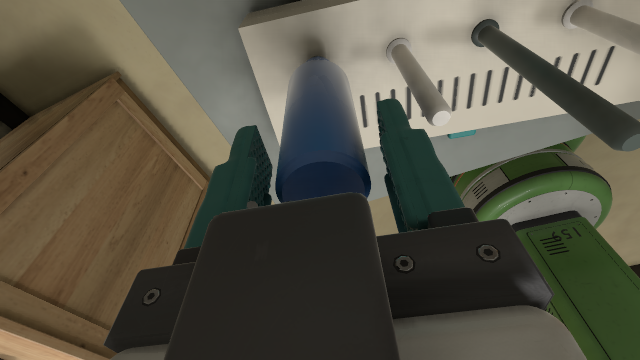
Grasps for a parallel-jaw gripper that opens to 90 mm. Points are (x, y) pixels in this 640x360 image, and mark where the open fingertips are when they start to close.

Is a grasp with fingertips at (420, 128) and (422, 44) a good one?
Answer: Yes

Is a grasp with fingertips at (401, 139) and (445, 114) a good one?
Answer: No

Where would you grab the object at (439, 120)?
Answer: [[376, 114], [474, 59]]

